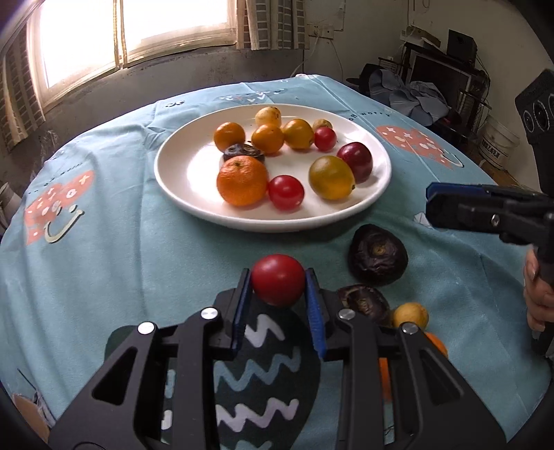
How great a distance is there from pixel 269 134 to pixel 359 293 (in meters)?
0.186

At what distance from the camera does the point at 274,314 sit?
0.127 m

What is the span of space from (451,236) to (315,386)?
0.183 metres

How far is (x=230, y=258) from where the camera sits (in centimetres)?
15.3

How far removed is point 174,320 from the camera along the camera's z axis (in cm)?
11.8

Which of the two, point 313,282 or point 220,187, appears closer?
point 313,282

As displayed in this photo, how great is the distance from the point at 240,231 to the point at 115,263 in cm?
11.5

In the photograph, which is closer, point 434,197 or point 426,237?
point 434,197

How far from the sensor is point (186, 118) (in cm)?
32.0

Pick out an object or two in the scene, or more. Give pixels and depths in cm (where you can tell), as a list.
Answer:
- red cherry tomato (277, 279): 10.6 cm
- white plate (187, 200)

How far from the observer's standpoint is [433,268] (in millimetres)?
142

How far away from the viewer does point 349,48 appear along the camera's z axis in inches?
36.81

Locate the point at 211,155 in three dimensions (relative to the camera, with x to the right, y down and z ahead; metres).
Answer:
(-0.079, -0.078, 0.240)

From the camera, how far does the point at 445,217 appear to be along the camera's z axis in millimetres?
85

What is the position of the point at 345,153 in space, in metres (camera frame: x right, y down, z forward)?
(0.067, -0.065, 0.193)

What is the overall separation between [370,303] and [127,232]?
0.205 meters

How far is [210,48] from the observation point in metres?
0.708

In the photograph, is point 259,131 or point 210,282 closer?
point 210,282
